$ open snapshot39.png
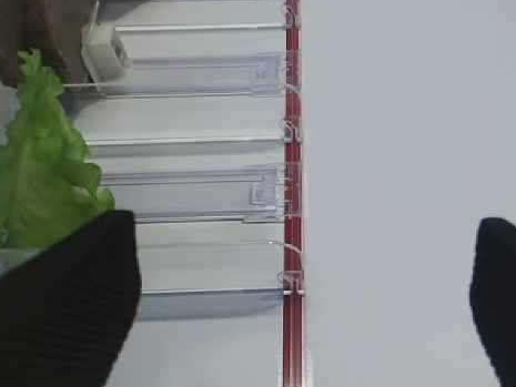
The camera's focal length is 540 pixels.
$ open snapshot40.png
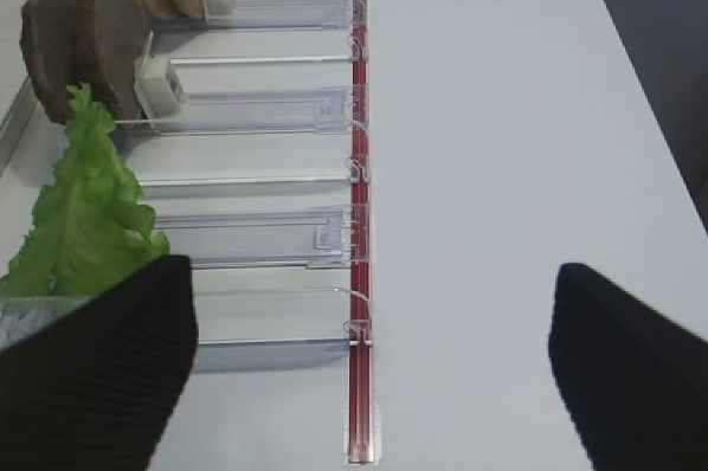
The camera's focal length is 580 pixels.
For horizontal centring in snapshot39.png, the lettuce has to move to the right.
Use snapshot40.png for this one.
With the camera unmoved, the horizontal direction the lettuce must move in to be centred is right.
